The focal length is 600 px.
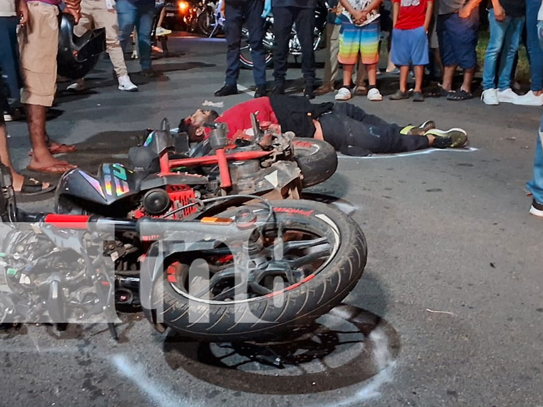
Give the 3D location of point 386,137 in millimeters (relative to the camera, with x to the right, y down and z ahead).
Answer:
(996, -571, 5163)

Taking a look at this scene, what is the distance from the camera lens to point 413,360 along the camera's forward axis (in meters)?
2.42

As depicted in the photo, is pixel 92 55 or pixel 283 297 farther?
pixel 92 55

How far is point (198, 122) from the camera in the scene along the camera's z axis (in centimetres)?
446

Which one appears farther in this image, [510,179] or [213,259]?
[510,179]

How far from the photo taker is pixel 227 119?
4.45 metres

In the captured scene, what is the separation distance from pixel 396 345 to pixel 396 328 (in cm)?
14

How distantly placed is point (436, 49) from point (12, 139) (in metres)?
6.25

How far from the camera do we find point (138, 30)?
32.1 feet

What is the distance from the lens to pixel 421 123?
6656 mm

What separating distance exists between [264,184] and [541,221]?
1893 millimetres

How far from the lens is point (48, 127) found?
6.63m

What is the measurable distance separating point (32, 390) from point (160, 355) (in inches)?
19.7

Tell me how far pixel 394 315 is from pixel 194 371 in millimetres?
963

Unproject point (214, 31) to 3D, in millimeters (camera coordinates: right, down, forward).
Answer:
(-1616, -4846, 16868)

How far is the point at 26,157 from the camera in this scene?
18.0 feet

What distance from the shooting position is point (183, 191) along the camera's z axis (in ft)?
9.66

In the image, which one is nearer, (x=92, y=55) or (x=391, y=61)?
(x=92, y=55)

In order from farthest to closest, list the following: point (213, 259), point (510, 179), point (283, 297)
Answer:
point (510, 179)
point (213, 259)
point (283, 297)

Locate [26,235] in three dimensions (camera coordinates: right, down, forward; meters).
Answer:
(-1.12, 0.14, 2.76)

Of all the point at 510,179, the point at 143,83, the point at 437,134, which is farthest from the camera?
the point at 143,83

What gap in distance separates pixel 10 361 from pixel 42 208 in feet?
6.10

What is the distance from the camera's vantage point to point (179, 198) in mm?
2917
